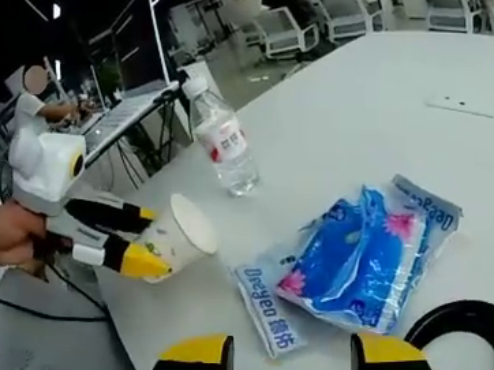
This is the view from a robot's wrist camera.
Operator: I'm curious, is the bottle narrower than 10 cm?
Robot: Yes
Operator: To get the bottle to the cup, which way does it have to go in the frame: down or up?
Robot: Down
